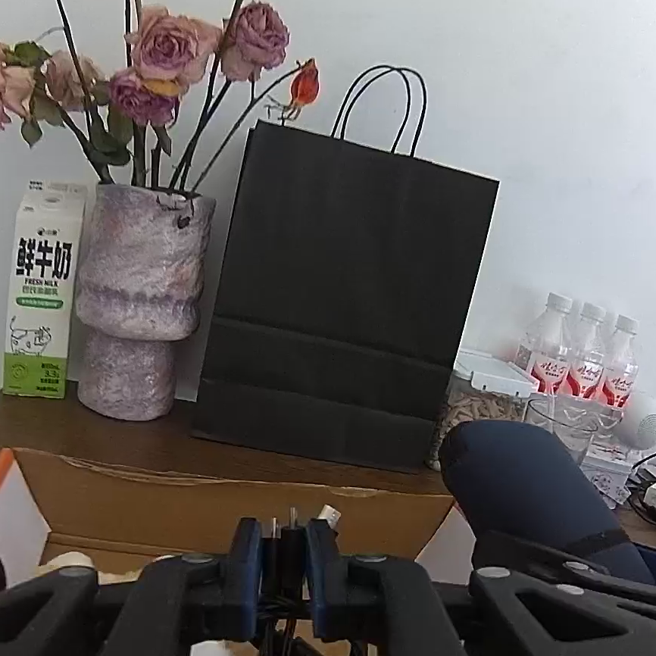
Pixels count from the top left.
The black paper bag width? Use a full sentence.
The black paper bag measures 252 mm across.
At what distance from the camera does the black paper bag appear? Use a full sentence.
The camera sees the black paper bag at a depth of 561 mm.
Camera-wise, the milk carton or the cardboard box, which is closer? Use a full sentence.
Between the milk carton and the cardboard box, the lens is nearest to the cardboard box.
